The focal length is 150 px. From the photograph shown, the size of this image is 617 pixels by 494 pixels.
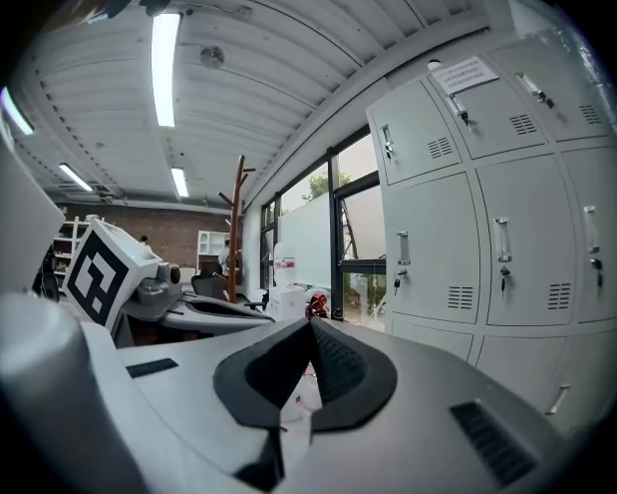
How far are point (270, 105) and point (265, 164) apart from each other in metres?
1.24

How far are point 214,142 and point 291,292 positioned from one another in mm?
2398

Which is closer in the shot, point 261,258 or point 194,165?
point 194,165

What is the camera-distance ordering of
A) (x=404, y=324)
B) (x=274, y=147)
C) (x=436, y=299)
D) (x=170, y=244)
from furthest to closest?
(x=170, y=244)
(x=274, y=147)
(x=404, y=324)
(x=436, y=299)

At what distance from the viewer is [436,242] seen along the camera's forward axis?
1.175 feet

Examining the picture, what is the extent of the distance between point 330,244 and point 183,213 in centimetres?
403.6

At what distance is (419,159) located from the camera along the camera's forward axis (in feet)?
1.27

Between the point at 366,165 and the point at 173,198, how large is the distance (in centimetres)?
451.5

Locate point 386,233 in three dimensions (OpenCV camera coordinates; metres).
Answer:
(0.275, -0.049, 0.494)

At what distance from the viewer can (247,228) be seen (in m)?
3.91

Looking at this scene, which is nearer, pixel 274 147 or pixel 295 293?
pixel 295 293

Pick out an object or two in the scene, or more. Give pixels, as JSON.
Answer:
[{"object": "locker bank", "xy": [487, 220]}, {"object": "paper notice", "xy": [468, 73]}]

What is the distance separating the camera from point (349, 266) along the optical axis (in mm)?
1518

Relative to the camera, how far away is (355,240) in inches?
65.21

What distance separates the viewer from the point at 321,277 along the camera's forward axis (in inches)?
75.78

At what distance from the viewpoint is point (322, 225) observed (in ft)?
6.35

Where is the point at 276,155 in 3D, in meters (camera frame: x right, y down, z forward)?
(-0.535, -1.519, 2.233)

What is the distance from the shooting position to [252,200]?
3.57 meters
